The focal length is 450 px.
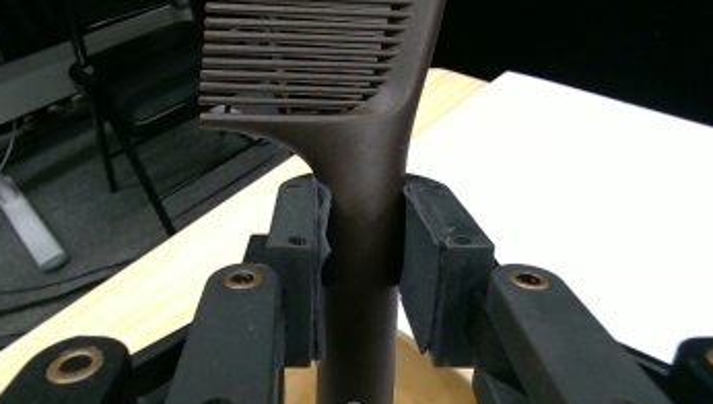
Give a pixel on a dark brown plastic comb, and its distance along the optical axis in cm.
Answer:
(347, 120), 9.4 cm

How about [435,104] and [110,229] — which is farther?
[110,229]

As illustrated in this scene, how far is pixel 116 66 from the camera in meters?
1.036

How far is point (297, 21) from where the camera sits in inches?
3.66

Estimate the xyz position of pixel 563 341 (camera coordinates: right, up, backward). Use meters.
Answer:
(0.028, -0.019, -0.061)

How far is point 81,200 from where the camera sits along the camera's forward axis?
135.8 cm

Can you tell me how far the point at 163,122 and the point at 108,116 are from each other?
131mm

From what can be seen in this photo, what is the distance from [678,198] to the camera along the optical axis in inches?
14.00

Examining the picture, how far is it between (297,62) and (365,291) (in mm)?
52

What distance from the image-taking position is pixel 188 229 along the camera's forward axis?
376 mm

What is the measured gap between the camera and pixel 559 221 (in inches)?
13.44

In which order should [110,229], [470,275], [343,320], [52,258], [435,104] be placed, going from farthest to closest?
[110,229] > [52,258] > [435,104] > [343,320] > [470,275]

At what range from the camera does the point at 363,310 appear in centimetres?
10.2

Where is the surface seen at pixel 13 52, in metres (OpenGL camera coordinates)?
(-1.099, 0.479, -1.368)

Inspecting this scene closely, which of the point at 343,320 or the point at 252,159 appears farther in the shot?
the point at 252,159

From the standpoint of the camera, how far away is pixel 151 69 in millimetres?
1021

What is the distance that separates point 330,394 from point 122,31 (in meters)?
1.426

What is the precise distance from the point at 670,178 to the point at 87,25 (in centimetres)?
91.7
